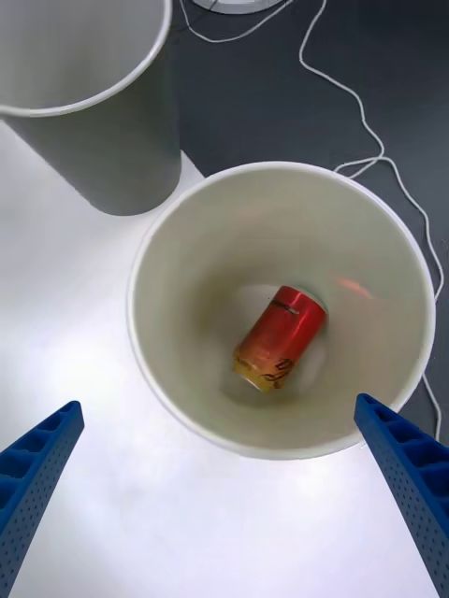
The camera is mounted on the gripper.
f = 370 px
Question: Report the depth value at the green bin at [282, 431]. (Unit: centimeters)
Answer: 28.2 cm

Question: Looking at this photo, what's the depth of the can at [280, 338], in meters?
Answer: 0.408 m

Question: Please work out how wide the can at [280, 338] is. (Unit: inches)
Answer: 2.5 in

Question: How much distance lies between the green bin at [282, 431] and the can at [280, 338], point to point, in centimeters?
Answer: 14.1 cm

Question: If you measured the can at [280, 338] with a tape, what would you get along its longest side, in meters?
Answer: 0.117 m

